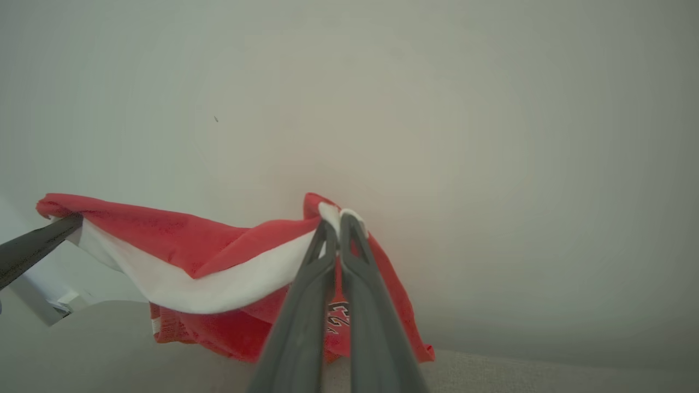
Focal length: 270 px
the spot at x=560, y=325 distance from lens:
12.3 inches
the spot at x=634, y=188 camera depth:
9.2 inches
nearer of the spot at x=584, y=267 and the spot at x=129, y=136:
the spot at x=584, y=267
less depth (the spot at x=182, y=144 vs the spot at x=367, y=115):
the spot at x=367, y=115
measured depth of the spot at x=169, y=375:
12.3 inches
